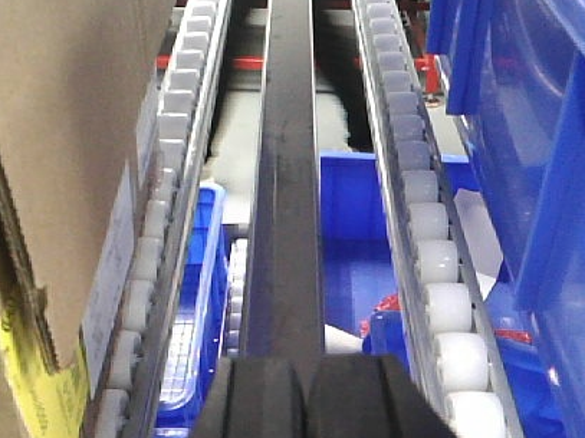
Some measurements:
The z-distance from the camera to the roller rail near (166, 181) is 482 millimeters.
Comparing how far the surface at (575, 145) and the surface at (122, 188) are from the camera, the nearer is the surface at (575, 145).
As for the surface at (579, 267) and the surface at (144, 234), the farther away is the surface at (144, 234).
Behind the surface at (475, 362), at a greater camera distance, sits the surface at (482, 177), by 111 millimeters.
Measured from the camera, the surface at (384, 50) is 613 millimeters away.
